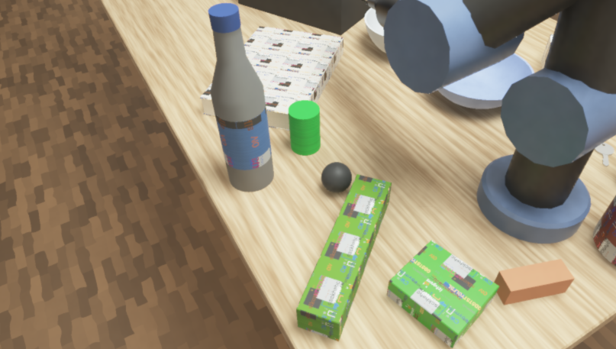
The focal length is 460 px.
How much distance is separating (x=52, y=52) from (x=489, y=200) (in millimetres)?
2403

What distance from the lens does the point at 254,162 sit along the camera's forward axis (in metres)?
0.560

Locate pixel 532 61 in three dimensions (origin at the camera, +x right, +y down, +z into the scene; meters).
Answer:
(0.388, -0.195, 0.791)

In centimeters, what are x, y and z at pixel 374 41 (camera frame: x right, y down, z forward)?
(11.4, -22.9, 79.0)

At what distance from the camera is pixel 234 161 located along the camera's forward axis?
1.834 ft

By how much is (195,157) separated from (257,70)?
0.189 meters

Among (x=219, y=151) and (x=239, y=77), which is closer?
(x=239, y=77)

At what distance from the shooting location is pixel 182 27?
0.921 metres

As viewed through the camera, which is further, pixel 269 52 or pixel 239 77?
pixel 269 52

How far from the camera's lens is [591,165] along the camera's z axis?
0.608 meters

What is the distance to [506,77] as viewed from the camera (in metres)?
0.731

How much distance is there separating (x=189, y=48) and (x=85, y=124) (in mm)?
1229

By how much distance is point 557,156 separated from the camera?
1.428ft

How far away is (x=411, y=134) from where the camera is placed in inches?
26.15

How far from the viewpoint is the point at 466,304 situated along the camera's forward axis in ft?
1.441

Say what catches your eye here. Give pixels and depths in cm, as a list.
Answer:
- box [441, 292]: 44.9 cm
- block [533, 281]: 45.7 cm
- bottle [239, 105]: 49.7 cm

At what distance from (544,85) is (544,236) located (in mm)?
182
